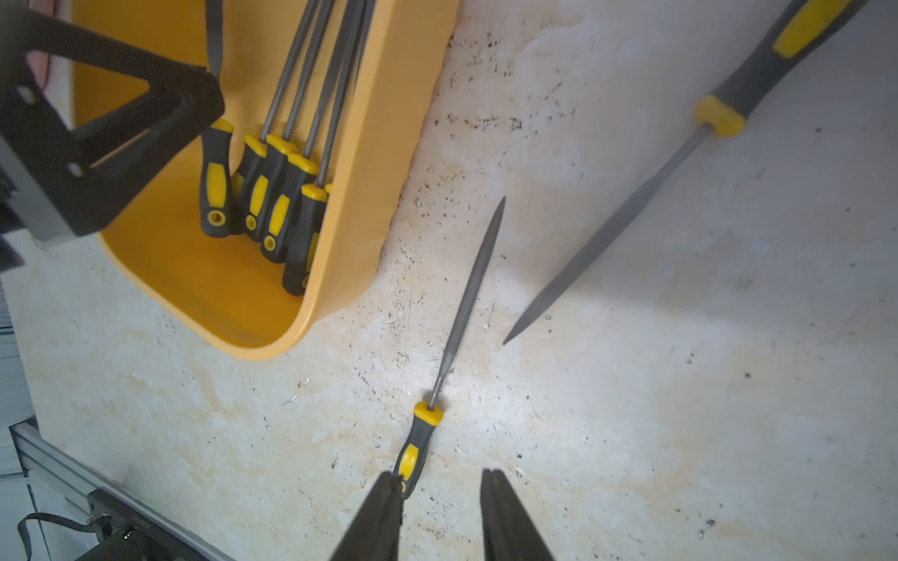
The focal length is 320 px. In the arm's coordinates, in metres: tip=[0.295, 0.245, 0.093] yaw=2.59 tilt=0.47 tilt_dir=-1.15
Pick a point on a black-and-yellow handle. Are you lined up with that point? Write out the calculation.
Black-and-yellow handle: at (809, 20)
Spot straight below the gripper: (503, 364)
Offset right in the image ≈ 0.090 m
Offset up in the image ≈ 0.127 m
Image right, in the arm's axes = (cos(yaw), sin(yaw)) = (cos(2.59), sin(2.59)) = (-0.852, 0.524)
Image up, in the arm's axes = (-sin(yaw), cos(yaw)) = (-0.524, -0.852)
Move = offset right × image right + offset up × image up = 0.090 × (-0.852, 0.524) + 0.127 × (-0.524, -0.852) = (-0.143, -0.061) m
Goal = tip + move = (0.295, 0.245) + (-0.143, -0.061) = (0.152, 0.184) m
Distance to move = √((-0.143)² + (-0.061)²) = 0.155 m
Lined up (within 0.02 m)? 0.155 ≥ 0.02, so no
